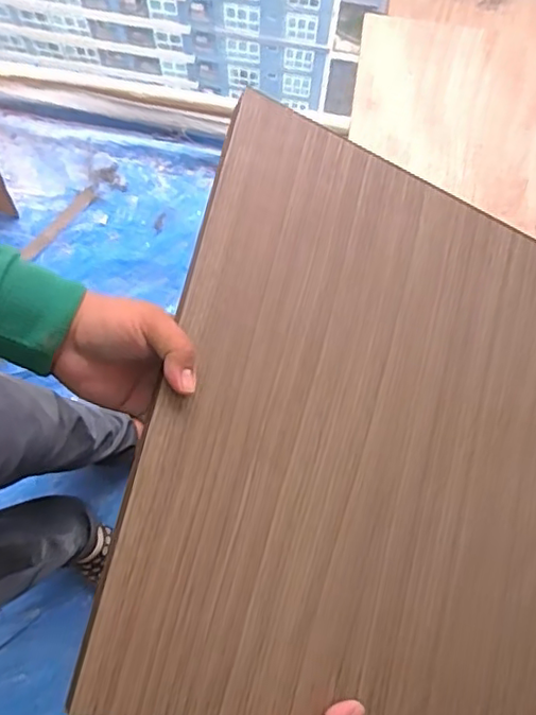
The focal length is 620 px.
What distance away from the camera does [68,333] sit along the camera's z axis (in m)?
0.422

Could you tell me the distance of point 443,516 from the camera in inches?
21.04

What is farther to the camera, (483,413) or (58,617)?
(58,617)

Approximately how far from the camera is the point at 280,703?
1.434ft

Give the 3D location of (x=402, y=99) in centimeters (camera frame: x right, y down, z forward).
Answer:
(15.2, -28.8, 72.2)

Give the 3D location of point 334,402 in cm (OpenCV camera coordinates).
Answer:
(5.4, 3.8, 50.1)

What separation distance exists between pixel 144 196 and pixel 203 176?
13.4 cm

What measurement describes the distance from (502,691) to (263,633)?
0.784 feet

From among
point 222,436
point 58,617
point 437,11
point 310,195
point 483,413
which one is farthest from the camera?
point 58,617

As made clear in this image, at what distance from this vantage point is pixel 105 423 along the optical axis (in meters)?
1.069

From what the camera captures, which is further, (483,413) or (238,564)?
(483,413)

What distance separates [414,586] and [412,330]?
21.8 cm

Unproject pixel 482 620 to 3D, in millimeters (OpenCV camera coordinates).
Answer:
(187, 231, 524)

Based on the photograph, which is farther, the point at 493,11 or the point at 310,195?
the point at 493,11

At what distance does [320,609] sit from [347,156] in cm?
36.8

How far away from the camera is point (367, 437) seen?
1.673 feet

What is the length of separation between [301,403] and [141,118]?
111.2 cm

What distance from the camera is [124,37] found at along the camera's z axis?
1289 millimetres

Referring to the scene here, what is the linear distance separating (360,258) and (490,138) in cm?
30.0

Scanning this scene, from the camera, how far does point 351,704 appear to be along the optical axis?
0.447 m

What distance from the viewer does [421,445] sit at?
1.761 feet

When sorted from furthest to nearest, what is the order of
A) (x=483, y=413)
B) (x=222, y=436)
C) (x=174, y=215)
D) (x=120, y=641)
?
(x=174, y=215), (x=483, y=413), (x=222, y=436), (x=120, y=641)

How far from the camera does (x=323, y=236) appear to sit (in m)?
0.517
